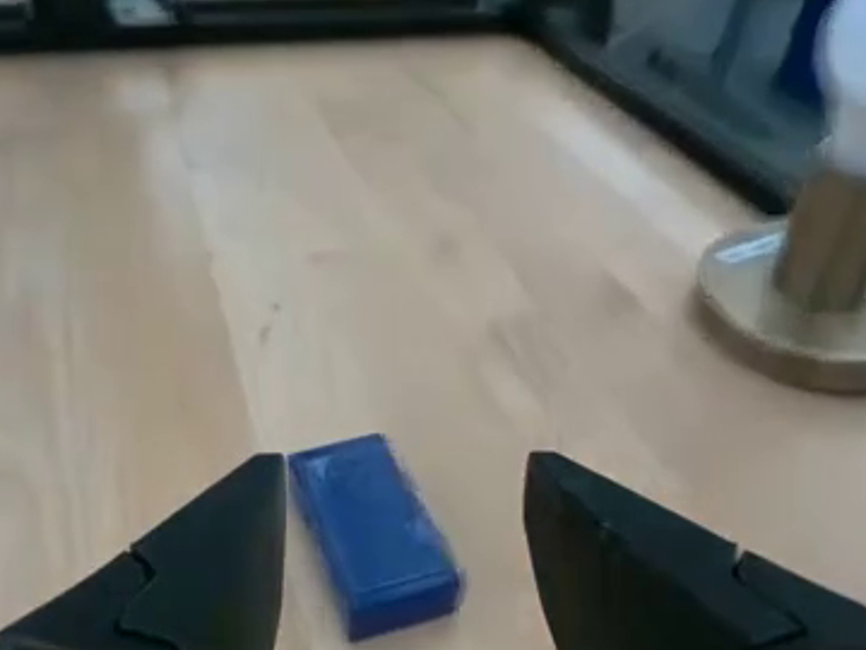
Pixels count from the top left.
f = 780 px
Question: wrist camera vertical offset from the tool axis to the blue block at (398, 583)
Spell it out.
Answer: down eight centimetres

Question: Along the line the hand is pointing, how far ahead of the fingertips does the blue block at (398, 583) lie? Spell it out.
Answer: eight centimetres

